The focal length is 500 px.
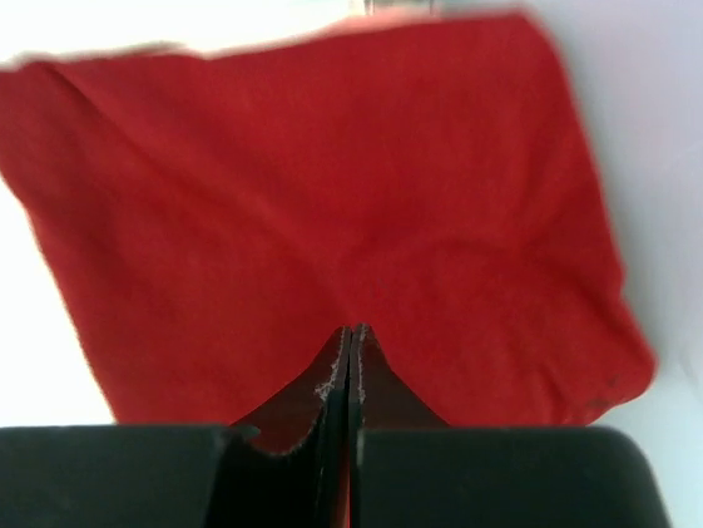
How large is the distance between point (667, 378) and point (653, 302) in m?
0.04

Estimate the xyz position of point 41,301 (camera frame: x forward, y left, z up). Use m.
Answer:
(0.216, 0.133, -0.016)

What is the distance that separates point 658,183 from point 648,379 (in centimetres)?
9.4

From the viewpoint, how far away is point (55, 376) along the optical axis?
21.7cm

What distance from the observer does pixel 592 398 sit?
0.23m

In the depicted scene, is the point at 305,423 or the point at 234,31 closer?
the point at 305,423

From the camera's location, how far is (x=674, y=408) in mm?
239

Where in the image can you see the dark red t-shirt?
[320,193]

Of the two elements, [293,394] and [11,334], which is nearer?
[293,394]

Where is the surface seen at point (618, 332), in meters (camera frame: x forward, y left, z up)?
(0.231, -0.128, -0.033)

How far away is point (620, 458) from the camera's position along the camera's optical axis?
0.104 ft

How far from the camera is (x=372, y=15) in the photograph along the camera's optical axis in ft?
0.73

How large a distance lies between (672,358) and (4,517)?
0.27 meters

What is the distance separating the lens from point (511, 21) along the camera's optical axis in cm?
23.1

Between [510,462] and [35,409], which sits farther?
[35,409]

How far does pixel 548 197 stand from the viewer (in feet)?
0.76

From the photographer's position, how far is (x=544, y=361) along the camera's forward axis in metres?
0.23

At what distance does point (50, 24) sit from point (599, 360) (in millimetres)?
293
